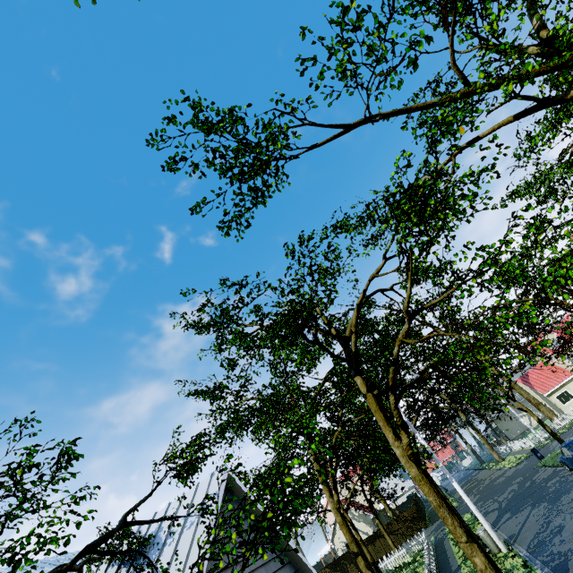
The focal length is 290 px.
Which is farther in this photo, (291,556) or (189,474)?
(291,556)

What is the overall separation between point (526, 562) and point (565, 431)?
29308mm

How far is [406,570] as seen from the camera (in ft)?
65.6

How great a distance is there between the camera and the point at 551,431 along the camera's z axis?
23.0 meters

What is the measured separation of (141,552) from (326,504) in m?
49.9

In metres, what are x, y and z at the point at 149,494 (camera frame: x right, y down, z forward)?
(-2.30, 3.51, 4.83)

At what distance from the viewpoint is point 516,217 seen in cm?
629

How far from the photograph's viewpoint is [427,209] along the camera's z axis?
699cm

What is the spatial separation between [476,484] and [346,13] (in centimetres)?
5004

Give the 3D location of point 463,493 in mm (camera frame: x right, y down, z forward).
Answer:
(9537, 11179, 15453)

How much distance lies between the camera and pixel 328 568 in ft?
111

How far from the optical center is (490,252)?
6.40 meters

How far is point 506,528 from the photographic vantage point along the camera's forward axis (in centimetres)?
1689

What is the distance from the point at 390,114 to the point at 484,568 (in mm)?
12969

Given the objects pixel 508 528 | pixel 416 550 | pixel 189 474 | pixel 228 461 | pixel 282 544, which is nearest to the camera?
pixel 228 461

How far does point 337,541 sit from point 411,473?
39.3 m

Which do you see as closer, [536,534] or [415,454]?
[536,534]

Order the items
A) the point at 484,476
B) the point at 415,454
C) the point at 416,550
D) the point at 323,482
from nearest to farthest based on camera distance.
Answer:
1. the point at 323,482
2. the point at 415,454
3. the point at 416,550
4. the point at 484,476

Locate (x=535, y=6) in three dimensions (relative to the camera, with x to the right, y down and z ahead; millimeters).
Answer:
(7112, -7980, 8172)

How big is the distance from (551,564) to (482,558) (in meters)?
6.41

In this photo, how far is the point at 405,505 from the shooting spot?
167 ft

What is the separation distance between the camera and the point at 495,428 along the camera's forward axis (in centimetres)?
5619

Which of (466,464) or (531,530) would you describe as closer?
(531,530)
